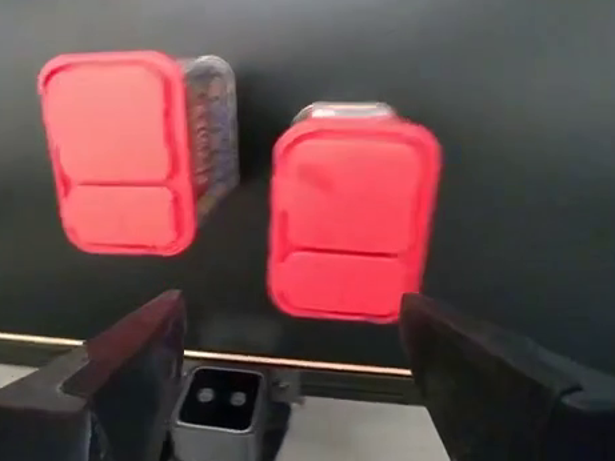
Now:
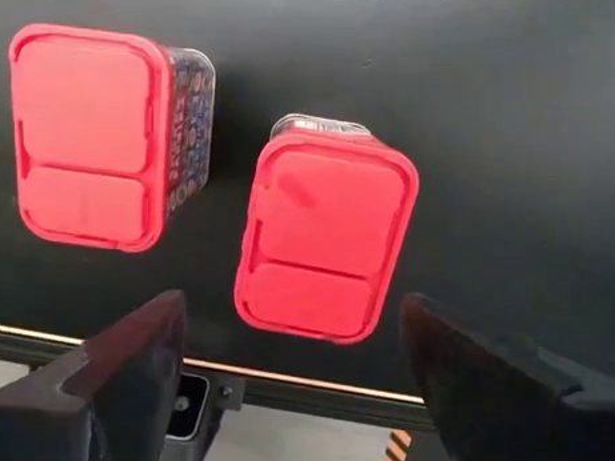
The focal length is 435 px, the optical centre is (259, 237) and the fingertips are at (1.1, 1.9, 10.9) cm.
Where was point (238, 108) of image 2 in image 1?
[261, 107]
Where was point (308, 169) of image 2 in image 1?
[325, 156]
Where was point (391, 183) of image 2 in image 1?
[411, 158]
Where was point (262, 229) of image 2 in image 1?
[287, 220]
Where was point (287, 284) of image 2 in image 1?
[318, 270]
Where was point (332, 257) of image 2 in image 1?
[359, 238]
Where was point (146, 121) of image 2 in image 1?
[165, 132]
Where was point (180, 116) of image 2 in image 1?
[202, 122]
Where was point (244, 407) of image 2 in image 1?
[308, 398]
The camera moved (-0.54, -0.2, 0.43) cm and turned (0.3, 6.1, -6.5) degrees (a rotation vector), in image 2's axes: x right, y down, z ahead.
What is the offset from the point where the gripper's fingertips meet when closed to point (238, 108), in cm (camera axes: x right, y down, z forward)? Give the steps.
Match in image 1: (261, 107)
Lens distortion: small, but the shift is too small to rely on once the turn is undone
Depth by eye ≈ 20.4 cm
Right of the camera = (x - centre x) × depth / focal length = (238 - 259) × 20.4 / 435 = -1.0 cm
Down from the camera = (y - centre y) × depth / focal length = (108 - 237) × 20.4 / 435 = -6.0 cm
From the fingertips = (right, down, depth) - fingertips = (-1.0, -6.0, 20.4) - (1.1, 1.9, 10.9) = (-2.1, -7.9, 9.5) cm
Would the fingertips close on that exact spot? no
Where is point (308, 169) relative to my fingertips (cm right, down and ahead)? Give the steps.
Match in image 1: (325, 156)
Lens distortion: small
Corrected for the turn = (325, 156) rotated by (-0.3, -6.1, 6.5) degrees = (287, 165)
Shift in x = 287 - 308 = -21 px
Pixels from centre = 287 - 259 = 28 px
Depth = (focal length × move right - pixels from centre × move ahead) / shift = (435 × (-0.54) - 28 × 0.43) / (-21) = (-234.9 - 12.04) / (-21) = -246.94 / (-21) = 11.8 cm
Right of the camera = (x - centre x) × depth / focal length = (308 - 259) × 11.8 / 435 = 1.3 cm
Down from the camera = (y - centre y) × depth / focal length = (169 - 237) × 11.8 / 435 = -1.8 cm
From the fingertips = (right, down, depth) - fingertips = (1.3, -1.8, 11.8) - (1.1, 1.9, 10.9) = (0.2, -3.7, 0.9) cm
Would the fingertips close on that exact spot? no
